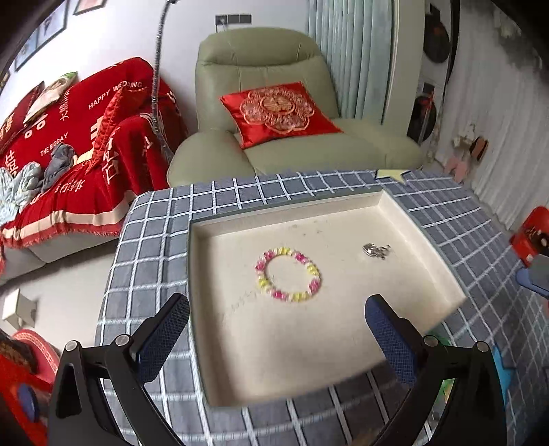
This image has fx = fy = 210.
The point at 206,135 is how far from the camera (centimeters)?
69.4 cm
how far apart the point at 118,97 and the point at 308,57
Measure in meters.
1.002 m
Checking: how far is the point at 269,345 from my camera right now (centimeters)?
17.5 cm
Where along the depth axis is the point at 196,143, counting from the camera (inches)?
24.9 in
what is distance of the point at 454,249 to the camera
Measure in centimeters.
25.5 cm
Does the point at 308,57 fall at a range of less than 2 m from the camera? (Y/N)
Y
